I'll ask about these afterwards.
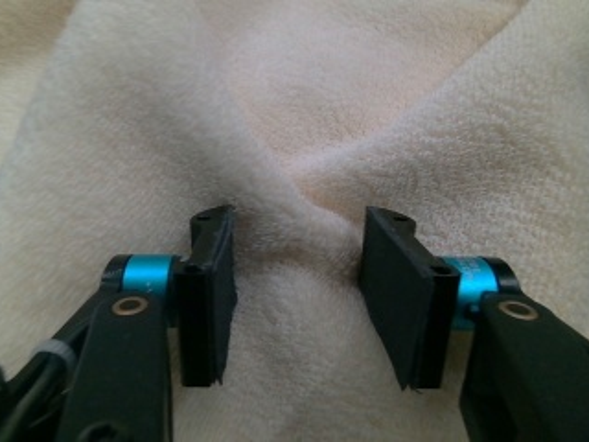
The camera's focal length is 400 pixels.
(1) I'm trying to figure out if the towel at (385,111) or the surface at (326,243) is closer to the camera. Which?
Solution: the surface at (326,243)
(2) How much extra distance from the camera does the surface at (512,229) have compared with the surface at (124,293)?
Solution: 1.6 inches
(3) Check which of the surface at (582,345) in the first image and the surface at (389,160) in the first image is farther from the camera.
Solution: the surface at (389,160) in the first image
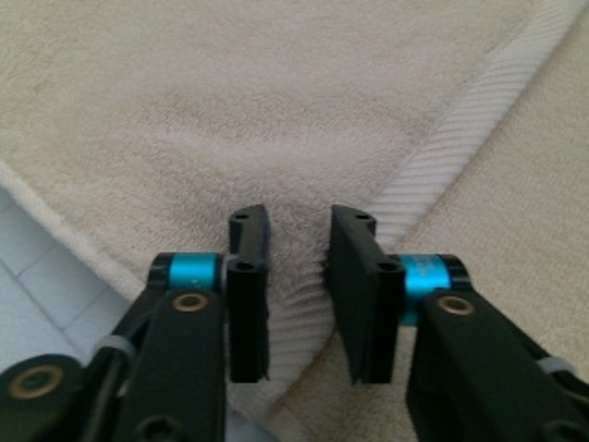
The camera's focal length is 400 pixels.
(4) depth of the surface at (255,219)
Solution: 3.6 inches
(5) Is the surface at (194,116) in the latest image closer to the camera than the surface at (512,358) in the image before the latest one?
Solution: no
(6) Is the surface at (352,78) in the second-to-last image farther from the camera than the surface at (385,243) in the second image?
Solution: yes
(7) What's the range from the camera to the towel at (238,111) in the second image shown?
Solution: 5.2 inches
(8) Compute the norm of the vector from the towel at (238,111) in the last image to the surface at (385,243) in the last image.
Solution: 2.6 inches
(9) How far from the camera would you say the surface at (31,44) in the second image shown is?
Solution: 5.6 inches
